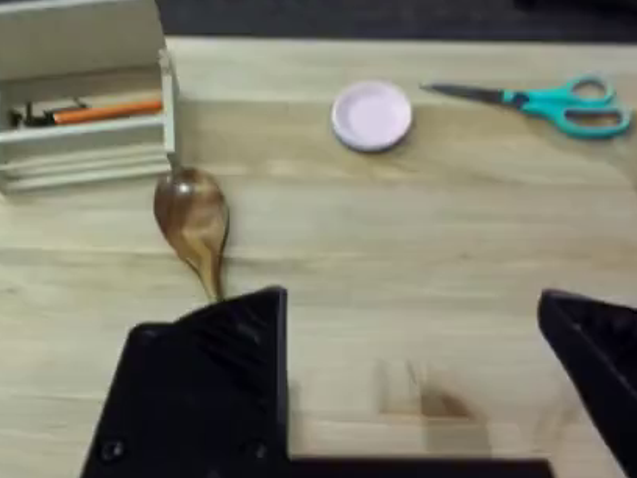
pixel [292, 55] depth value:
25.4 inches
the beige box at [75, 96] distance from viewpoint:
23.5 inches
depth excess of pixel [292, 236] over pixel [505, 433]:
3.0 inches
